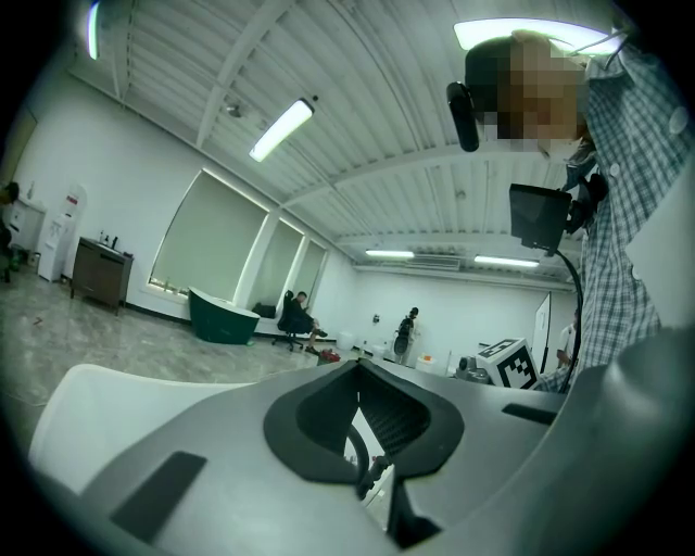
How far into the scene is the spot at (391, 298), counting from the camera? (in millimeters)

~4590mm

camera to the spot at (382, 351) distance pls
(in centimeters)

~380.0cm

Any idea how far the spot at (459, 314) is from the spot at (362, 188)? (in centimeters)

~358.5cm

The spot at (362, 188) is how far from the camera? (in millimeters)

~2437mm

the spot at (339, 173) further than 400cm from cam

No

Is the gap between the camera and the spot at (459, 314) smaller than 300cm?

No

